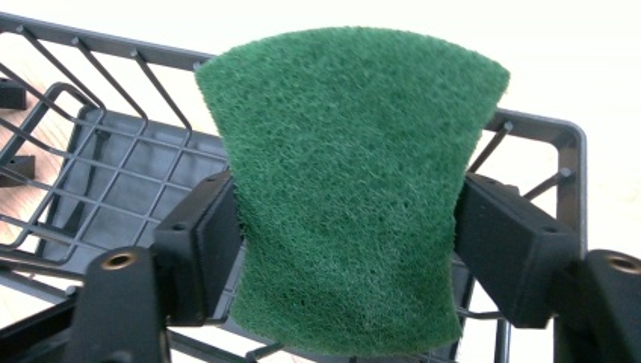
1. Give me the range from the camera to point (67, 221).
A) 326mm B) 49mm C) 92mm D) 173mm
D
2. Estimate depth: point (593, 155).
A) 144mm B) 101mm C) 290mm D) 204mm
D
3. Tell me if point (405, 313) is nearer to the camera than 120mm.
A) Yes B) No
A
4. Can you tell how much farther the camera is from point (64, 21) than from point (292, 112)?
A) 208mm B) 108mm
A
5. How long would a straight line from point (292, 112) to point (405, 313) be?
A) 59mm B) 100mm
A
